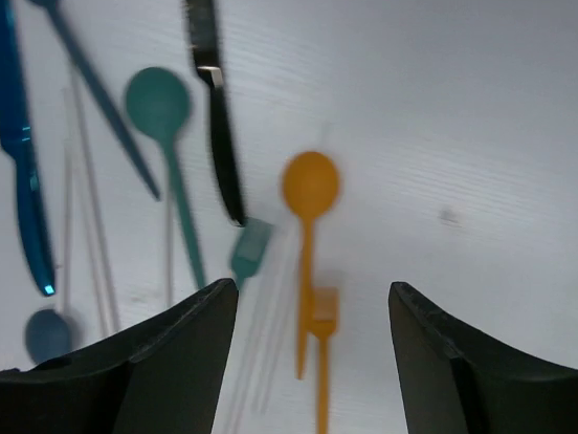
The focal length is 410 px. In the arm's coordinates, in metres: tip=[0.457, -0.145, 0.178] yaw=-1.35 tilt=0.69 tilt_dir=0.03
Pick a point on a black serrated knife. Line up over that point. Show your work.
Black serrated knife: at (200, 4)
Going straight down, the gripper lands at: (287, 222)
Offset right in the image ≈ -0.053 m
Offset up in the image ≈ 0.143 m
Image right, in the arm's axes = (cos(yaw), sin(yaw)) = (cos(-1.35), sin(-1.35)) = (0.219, -0.976)
Image up, in the arm's axes = (-sin(yaw), cos(yaw)) = (0.976, 0.219)
Move = offset right × image right + offset up × image up = -0.053 × (0.219, -0.976) + 0.143 × (0.976, 0.219) = (0.128, 0.083) m
Goal = tip + move = (0.457, -0.145) + (0.128, 0.083) = (0.585, -0.062) m
Length of the move = √(0.128² + 0.083²) = 0.153 m
Lined up before the move (within 0.02 m)? 0.153 ≥ 0.02, so no
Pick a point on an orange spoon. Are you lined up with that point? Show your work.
Orange spoon: at (312, 175)
Going straight down, the gripper lands at: (287, 222)
Offset right in the image ≈ 0.018 m
Offset up in the image ≈ 0.034 m
Image right, in the arm's axes = (cos(yaw), sin(yaw)) = (cos(-1.35), sin(-1.35)) = (0.219, -0.976)
Image up, in the arm's axes = (-sin(yaw), cos(yaw)) = (0.976, 0.219)
Move = offset right × image right + offset up × image up = 0.018 × (0.219, -0.976) + 0.034 × (0.976, 0.219) = (0.037, -0.010) m
Goal = tip + move = (0.457, -0.145) + (0.037, -0.010) = (0.494, -0.155) m
Length of the move = √(0.037² + (-0.010)²) = 0.038 m
Lined up (within 0.02 m)? 0.038 ≥ 0.02, so no
